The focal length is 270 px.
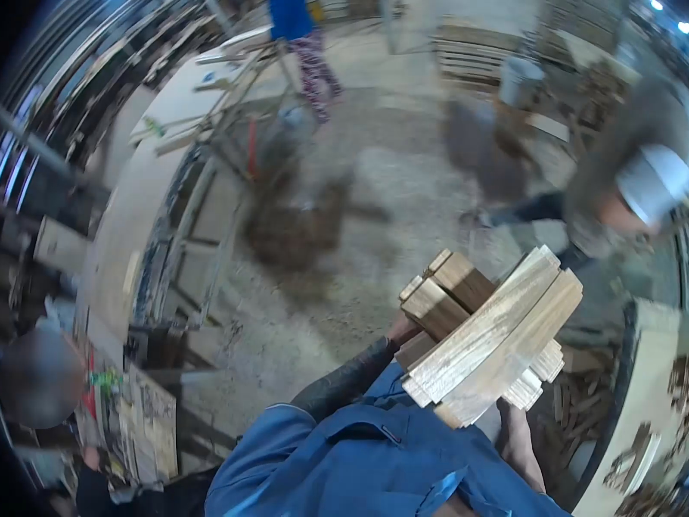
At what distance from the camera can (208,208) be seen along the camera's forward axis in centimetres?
185.6

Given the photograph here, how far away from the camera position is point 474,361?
9.38 inches

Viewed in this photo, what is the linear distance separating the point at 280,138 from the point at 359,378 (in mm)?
2189

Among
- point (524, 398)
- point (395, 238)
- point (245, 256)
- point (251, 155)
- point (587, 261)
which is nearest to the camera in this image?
point (524, 398)

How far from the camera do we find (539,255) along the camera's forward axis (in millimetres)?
257

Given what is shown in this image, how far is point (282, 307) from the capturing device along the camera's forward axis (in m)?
1.67

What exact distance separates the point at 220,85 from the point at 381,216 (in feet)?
4.90

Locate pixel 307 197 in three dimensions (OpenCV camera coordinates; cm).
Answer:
(-28.0, -45.9, 194.8)

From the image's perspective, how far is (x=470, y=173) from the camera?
161.3 centimetres

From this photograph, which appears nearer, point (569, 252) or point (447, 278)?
point (447, 278)

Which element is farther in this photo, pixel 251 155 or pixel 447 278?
pixel 251 155

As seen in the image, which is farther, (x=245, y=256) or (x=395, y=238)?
(x=245, y=256)

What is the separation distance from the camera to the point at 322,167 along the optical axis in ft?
6.63

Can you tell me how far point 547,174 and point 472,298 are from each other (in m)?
1.84

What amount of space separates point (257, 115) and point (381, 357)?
240.1 centimetres

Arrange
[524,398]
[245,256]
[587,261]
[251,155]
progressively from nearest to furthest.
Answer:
1. [524,398]
2. [587,261]
3. [245,256]
4. [251,155]

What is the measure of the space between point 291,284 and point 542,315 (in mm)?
1567

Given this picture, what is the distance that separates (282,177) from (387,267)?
1.11 meters

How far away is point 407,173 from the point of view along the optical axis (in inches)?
72.08

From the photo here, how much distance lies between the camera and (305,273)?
5.621 feet

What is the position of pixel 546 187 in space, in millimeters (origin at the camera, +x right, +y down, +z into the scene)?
(1430, -519, 1433)

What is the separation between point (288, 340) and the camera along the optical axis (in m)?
1.60

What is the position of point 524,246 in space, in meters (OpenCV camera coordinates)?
(1.093, -0.075, 1.338)
